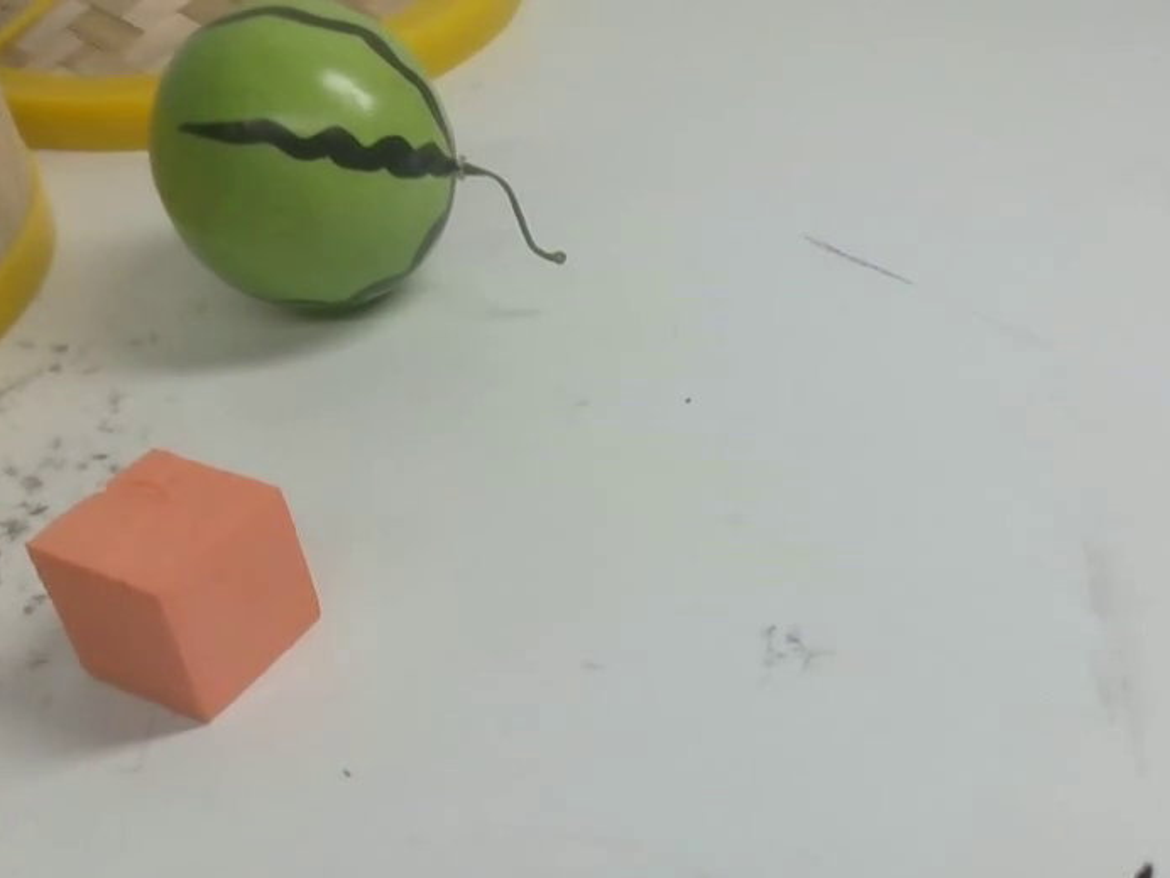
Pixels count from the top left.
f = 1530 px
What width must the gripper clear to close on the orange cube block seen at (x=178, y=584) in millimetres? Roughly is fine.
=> roughly 54 mm
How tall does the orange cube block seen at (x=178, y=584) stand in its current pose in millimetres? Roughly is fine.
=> roughly 34 mm
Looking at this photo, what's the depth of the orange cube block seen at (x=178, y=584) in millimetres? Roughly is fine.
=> roughly 292 mm
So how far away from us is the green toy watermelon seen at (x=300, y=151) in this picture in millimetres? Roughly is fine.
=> roughly 371 mm
